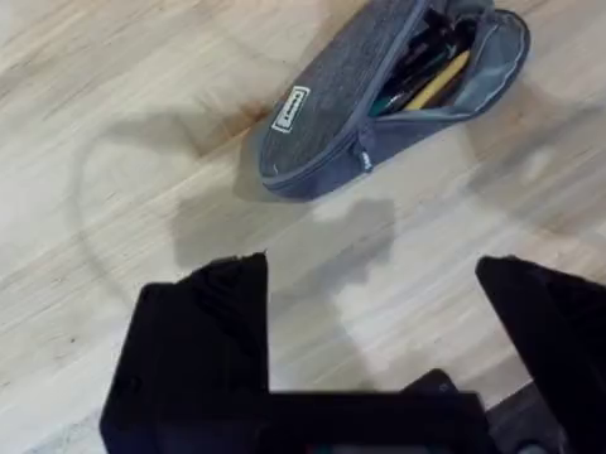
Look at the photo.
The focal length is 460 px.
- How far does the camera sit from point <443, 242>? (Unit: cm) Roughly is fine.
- roughly 44 cm
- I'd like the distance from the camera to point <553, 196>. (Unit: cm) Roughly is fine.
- roughly 46 cm
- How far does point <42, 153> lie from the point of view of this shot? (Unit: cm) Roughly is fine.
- roughly 36 cm
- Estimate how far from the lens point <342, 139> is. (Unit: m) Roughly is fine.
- roughly 0.32 m
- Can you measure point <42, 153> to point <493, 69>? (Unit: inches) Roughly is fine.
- roughly 15 in
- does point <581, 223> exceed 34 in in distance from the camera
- no
